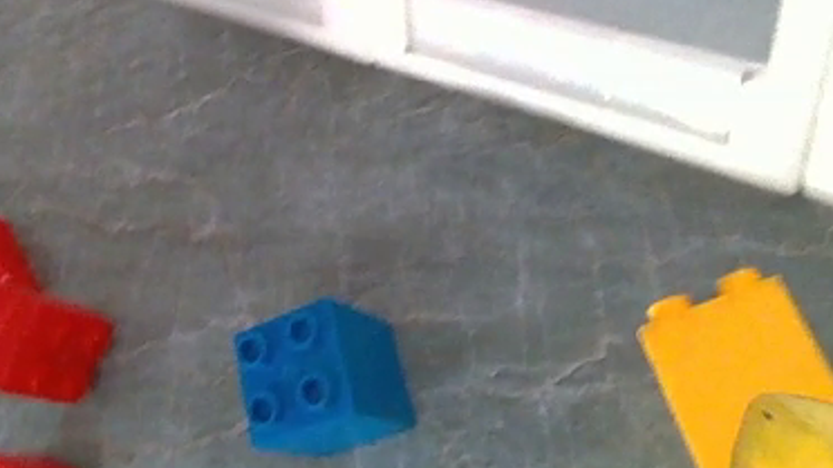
The blue brick lies at roughly 22.3 centimeters from the camera.
